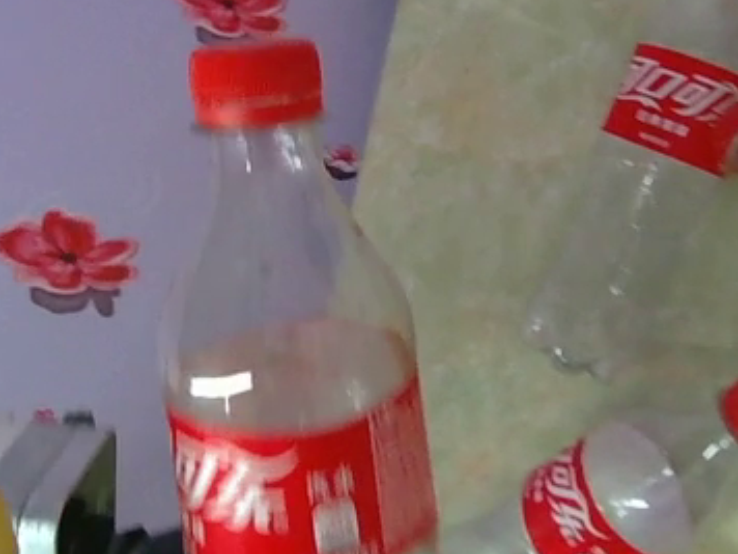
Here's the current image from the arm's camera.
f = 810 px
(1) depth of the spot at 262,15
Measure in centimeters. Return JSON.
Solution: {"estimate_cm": 76.5}
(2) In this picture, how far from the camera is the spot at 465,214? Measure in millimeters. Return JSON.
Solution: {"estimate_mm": 580}
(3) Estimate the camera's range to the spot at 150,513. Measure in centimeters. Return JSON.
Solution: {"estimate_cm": 76.4}
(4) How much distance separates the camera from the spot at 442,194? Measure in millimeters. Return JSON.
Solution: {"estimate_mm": 614}
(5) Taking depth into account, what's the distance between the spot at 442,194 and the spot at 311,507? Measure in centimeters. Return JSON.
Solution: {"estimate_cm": 44.3}
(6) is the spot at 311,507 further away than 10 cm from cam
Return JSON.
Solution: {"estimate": true}
